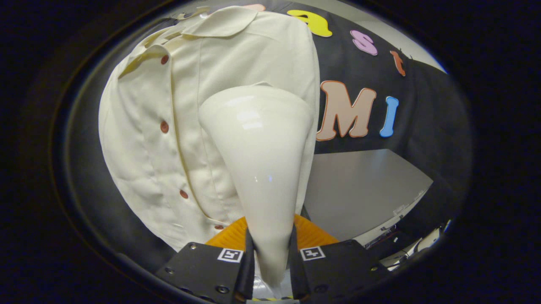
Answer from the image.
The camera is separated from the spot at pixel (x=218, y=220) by 176 mm.
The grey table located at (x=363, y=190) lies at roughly 266 mm from the camera.
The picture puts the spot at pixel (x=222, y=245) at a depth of 72 mm.
